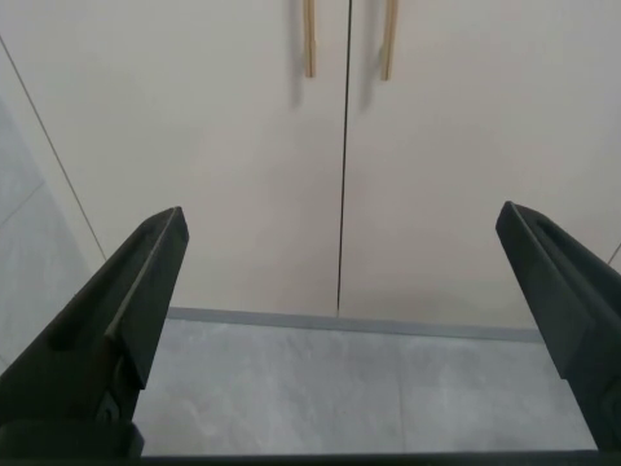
depth from camera for the spot at pixel x=321, y=212
55.8cm
depth from camera for the cabinet doors @ x=481, y=154
48.1cm
depth from camera for the floor @ x=340, y=387
72.9cm
depth from camera for the spot at pixel x=278, y=131
48.2cm
depth from camera for the spot at pixel x=512, y=399
70.8cm
depth from camera for the spot at pixel x=189, y=426
68.5cm
